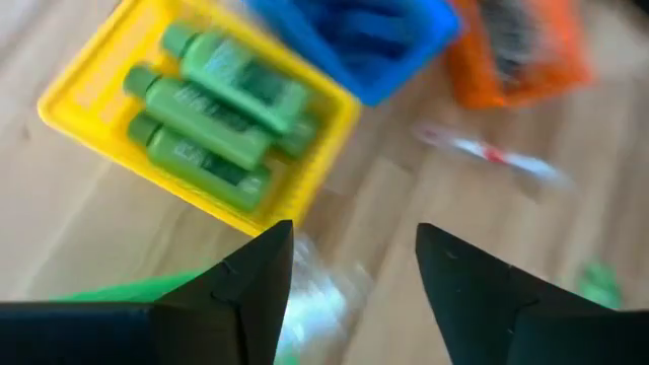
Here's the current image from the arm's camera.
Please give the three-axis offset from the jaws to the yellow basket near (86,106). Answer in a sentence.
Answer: The move that takes the tool tip to the yellow basket near (86,106), in its own frame, is 13.6 centimetres to the left, 3.6 centimetres up and 7.7 centimetres forward.
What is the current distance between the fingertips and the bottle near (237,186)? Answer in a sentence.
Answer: The distance separating the bottle near (237,186) from the fingertips is 9.5 centimetres.
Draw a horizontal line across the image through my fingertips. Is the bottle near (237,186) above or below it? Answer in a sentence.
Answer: In the image, the bottle near (237,186) is above the fingertips.
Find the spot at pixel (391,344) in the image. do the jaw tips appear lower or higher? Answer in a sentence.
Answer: The jaw tips are higher in the image.
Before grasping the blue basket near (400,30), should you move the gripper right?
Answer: yes
